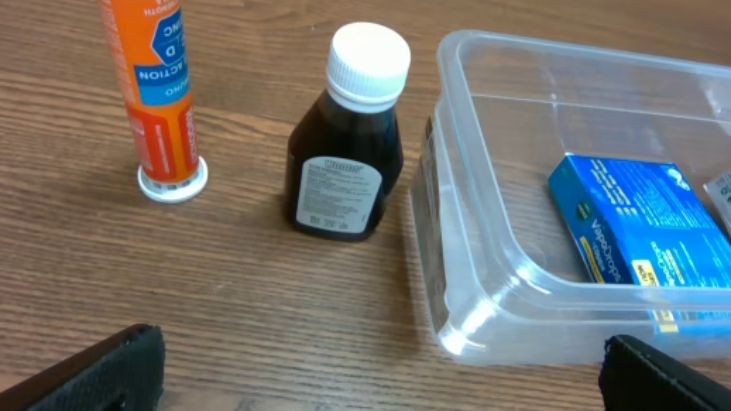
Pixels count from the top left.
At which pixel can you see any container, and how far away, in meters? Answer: (479,215), 0.15m
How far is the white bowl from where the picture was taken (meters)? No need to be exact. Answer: Not visible
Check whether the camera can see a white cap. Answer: Yes
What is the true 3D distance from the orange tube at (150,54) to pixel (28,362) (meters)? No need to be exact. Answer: 0.13m
